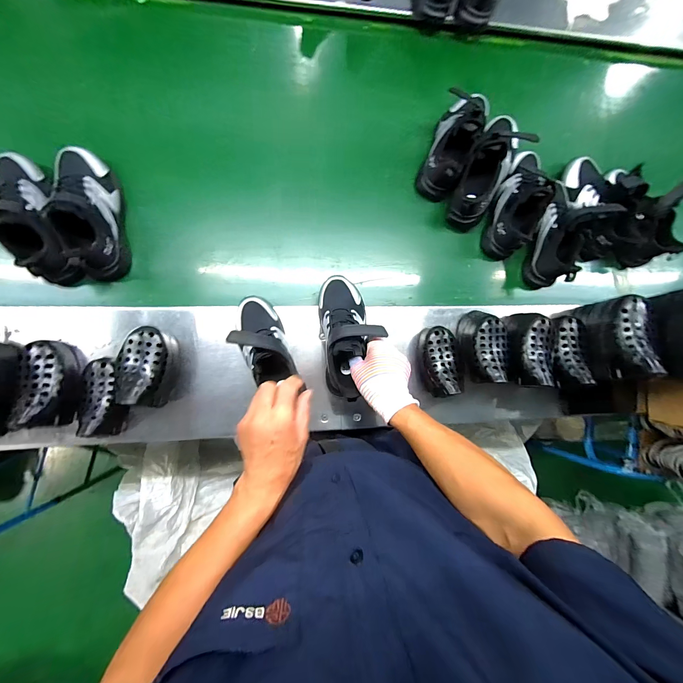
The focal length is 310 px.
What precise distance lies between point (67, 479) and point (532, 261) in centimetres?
171.5

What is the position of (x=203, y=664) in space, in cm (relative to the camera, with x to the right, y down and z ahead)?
(-9.0, 21.0, 19.9)

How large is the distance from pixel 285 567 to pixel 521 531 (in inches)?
9.44

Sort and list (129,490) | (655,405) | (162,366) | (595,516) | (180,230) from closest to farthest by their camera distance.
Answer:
(162,366) → (180,230) → (655,405) → (129,490) → (595,516)

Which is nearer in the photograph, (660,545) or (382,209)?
(382,209)

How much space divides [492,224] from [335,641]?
0.680 meters

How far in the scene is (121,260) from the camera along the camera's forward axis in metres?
0.546

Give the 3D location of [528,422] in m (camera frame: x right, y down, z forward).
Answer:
(0.619, 0.269, 1.018)

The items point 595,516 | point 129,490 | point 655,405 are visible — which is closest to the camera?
point 655,405

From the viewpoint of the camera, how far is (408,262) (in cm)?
63.0

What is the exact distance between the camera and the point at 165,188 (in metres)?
0.600

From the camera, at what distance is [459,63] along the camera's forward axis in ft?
2.124

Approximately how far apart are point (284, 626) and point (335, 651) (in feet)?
0.143

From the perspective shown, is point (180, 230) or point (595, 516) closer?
point (180, 230)

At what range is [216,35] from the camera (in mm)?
583

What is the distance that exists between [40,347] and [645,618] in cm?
76.9

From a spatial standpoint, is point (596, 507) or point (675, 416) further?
point (596, 507)

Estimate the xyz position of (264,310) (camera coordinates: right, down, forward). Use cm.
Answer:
(-13.3, -5.3, 52.7)

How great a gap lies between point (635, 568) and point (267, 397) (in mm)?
1834

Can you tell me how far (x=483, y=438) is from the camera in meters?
0.979

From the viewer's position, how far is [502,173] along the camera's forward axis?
1.934 feet

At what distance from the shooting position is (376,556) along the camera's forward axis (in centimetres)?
24.9

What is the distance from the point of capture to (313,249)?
1.976ft
